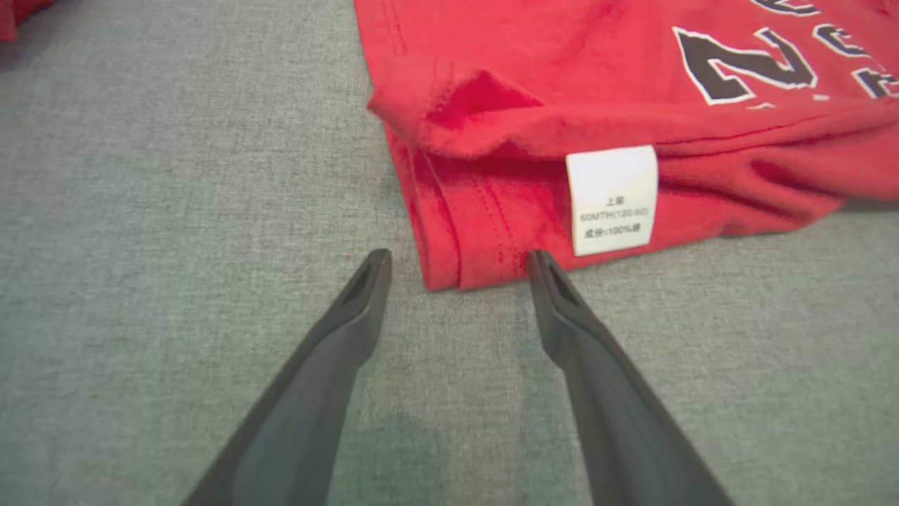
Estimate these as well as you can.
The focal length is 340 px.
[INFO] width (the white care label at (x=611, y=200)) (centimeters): 3
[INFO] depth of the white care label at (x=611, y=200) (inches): 4
